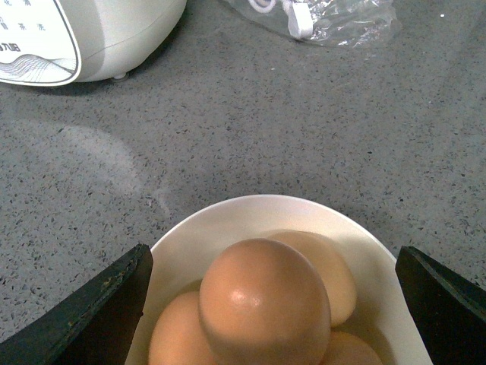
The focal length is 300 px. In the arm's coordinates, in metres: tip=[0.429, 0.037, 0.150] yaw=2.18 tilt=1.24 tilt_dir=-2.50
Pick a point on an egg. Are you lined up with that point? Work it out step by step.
Egg: at (266, 315)
Spot straight below the gripper: (267, 254)
Offset right in the picture ≈ 0.000 m
Offset up in the picture ≈ -0.023 m
Picture right, in the arm's axes = (cos(yaw), sin(yaw)) = (cos(2.18), sin(2.18)) = (-0.572, 0.820)
Picture up, in the arm's axes = (-sin(yaw), cos(yaw)) = (-0.820, -0.572)
Move = offset right × picture right + offset up × picture up = 0.000 × (-0.572, 0.820) + (-0.023) × (-0.820, -0.572) = (0.019, 0.013) m
Target = tip + move = (0.429, 0.037) + (0.019, 0.013) = (0.448, 0.050) m
Length of the move = √(0.019² + 0.013²) = 0.023 m
Lined up (within 0.02 m)? 0.023 ≥ 0.02, so no
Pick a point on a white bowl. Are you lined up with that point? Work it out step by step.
White bowl: at (186, 251)
Spot straight below the gripper: (267, 254)
Offset right in the picture ≈ -0.037 m
Offset up in the picture ≈ 0.020 m
Picture right, in the arm's axes = (cos(yaw), sin(yaw)) = (cos(2.18), sin(2.18)) = (-0.572, 0.820)
Picture up, in the arm's axes = (-sin(yaw), cos(yaw)) = (-0.820, -0.572)
Move = offset right × picture right + offset up × picture up = -0.037 × (-0.572, 0.820) + 0.020 × (-0.820, -0.572) = (0.005, -0.042) m
Target = tip + move = (0.429, 0.037) + (0.005, -0.042) = (0.434, -0.005) m
Length of the move = √(0.005² + (-0.042)²) = 0.042 m
Lined up (within 0.02 m)? 0.042 ≥ 0.02, so no
